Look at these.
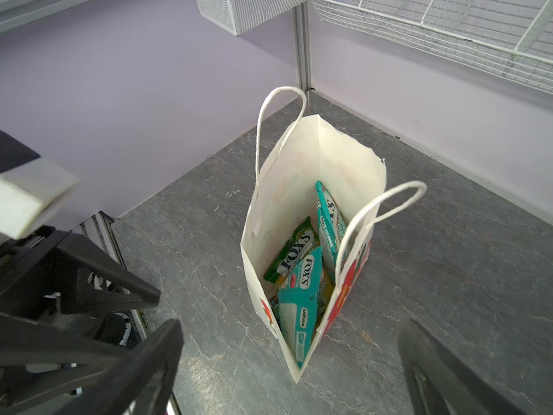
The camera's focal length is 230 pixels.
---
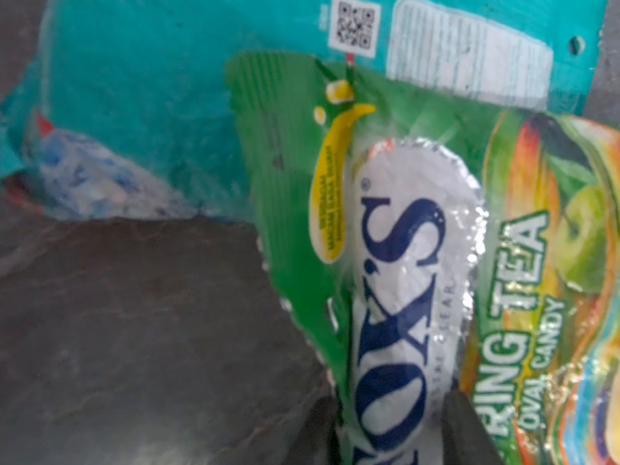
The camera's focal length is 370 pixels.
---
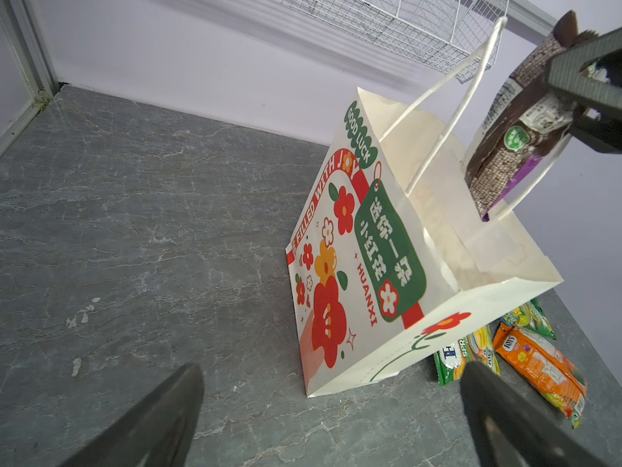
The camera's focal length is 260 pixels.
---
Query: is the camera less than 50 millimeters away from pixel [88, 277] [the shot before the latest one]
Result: No
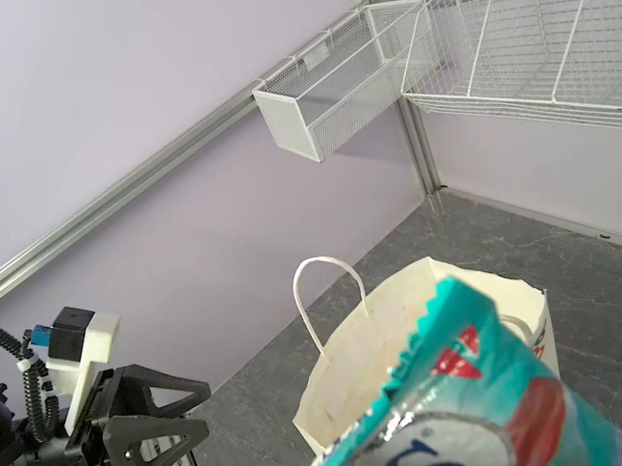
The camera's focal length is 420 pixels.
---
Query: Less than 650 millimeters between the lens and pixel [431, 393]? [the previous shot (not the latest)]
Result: Yes
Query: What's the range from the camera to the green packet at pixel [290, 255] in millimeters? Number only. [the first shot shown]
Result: 417
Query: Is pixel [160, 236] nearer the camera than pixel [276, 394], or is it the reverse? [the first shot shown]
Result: pixel [276, 394]
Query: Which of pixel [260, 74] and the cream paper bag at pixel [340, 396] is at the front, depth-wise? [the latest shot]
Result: cream paper bag at pixel [340, 396]
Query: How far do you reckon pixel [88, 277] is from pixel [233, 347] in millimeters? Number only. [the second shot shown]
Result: 41
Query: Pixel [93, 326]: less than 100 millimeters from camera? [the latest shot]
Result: No
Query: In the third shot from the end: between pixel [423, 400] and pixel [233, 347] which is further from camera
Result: pixel [233, 347]
